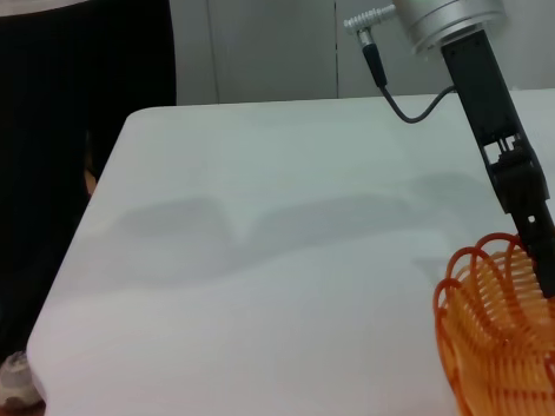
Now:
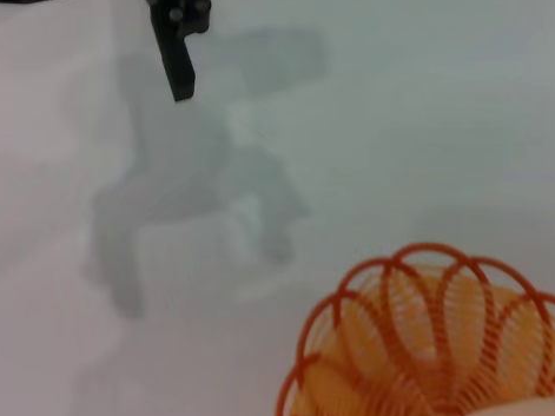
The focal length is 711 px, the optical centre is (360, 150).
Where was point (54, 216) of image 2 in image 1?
[177, 331]
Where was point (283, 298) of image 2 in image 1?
[371, 386]
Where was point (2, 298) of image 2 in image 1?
[136, 388]
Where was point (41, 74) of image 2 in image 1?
[164, 238]
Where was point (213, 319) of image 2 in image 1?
[313, 401]
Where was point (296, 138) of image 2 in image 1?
[371, 276]
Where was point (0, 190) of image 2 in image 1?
[133, 314]
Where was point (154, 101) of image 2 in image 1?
[254, 254]
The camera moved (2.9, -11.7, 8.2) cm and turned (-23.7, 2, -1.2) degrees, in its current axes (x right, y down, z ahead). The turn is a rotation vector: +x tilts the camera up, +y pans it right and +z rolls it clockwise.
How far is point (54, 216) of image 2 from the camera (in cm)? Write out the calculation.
Match in image 1: (177, 331)
Lens distortion: small
Without the rotation = (177, 331) rotated by (23.7, -2, 1.2) degrees = (153, 28)
Parallax in y = 28 − 216 = -188 px
Pixels from centre = 28 − 150 = -122 px
Depth = (focal length × move down − pixels from centre × move ahead) / parallax = (711 × (-11.7) − (-122) × 8.2) / (-188) = (-8318.7 − (-1000.4)) / (-188) = -7318.3 / (-188) = 38.9 cm
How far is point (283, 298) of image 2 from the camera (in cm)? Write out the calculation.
Match in image 1: (371, 386)
Lens distortion: small
Without the rotation = (371, 386) rotated by (23.7, -2, 1.2) degrees = (344, 83)
Parallax in y = 83 − 298 = -215 px
Pixels from centre = 83 − 150 = -67 px
Depth = (focal length × move down − pixels from centre × move ahead) / parallax = (711 × (-11.7) − (-67) × 8.2) / (-215) = (-8318.7 − (-549.4)) / (-215) = -7769.3 / (-215) = 36.1 cm
